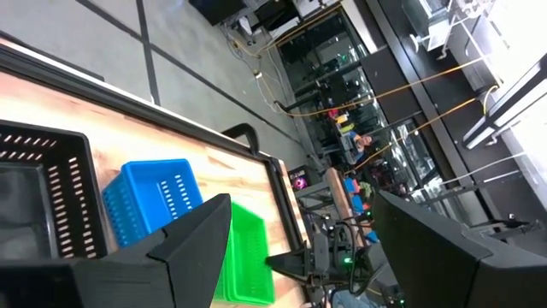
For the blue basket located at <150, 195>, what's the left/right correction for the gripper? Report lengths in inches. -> left: 7.6 inches
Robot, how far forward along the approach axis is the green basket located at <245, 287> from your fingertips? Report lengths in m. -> 0.274 meters
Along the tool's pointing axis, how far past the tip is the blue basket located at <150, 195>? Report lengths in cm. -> 25.9 centimeters
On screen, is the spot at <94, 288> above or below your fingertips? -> below
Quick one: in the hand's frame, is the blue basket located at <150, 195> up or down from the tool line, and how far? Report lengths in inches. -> down: 5.3 inches
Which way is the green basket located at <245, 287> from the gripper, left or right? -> left
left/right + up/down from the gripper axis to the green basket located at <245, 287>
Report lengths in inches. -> left: 2.5 inches, then down: 12.6 inches
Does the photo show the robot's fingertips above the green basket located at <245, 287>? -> yes
